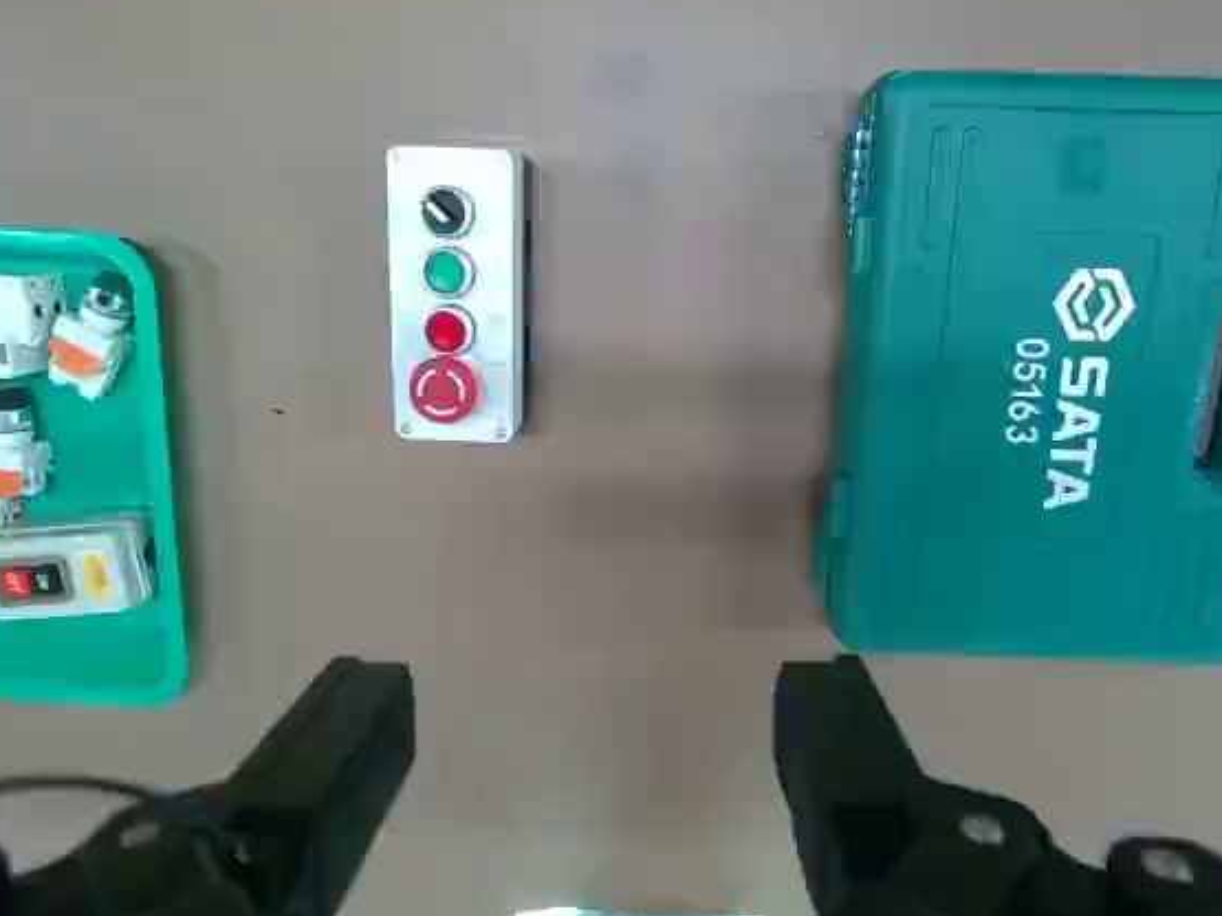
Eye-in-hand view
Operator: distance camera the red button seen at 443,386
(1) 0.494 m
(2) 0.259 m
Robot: 1
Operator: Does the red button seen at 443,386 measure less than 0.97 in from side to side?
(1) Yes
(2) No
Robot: 2
